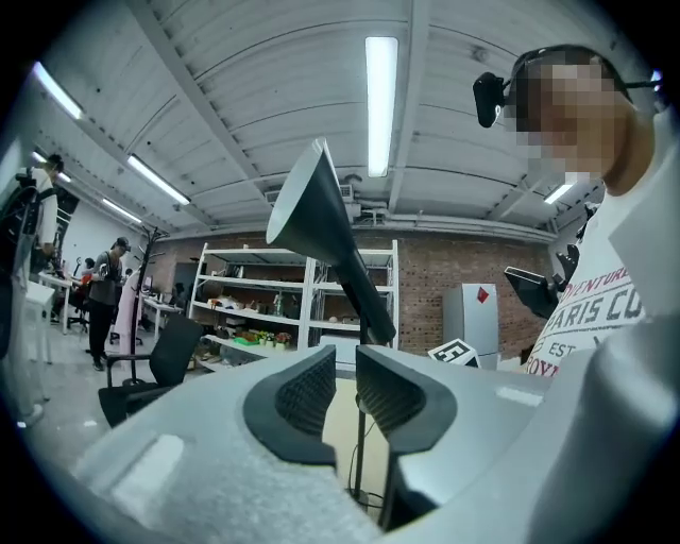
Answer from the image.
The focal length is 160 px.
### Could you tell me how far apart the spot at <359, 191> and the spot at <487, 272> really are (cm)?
245.8 centimetres

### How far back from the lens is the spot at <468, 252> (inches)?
About 88.2 inches from the camera.

